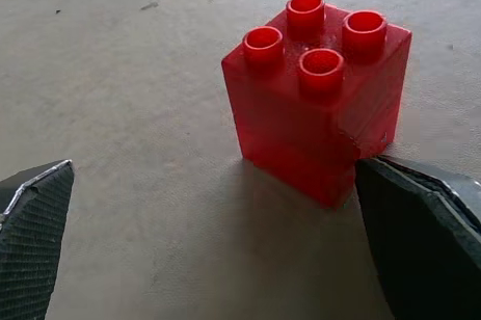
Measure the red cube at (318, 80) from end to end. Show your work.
Actual span: about 4.7 cm
Edges: (268, 170), (357, 13)
Apparent span = sqrt((357 - 268)^2 + (170 - 13)^2) = 180 px
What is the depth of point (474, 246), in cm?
6.0
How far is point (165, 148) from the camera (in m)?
0.134
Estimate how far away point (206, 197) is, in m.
0.117
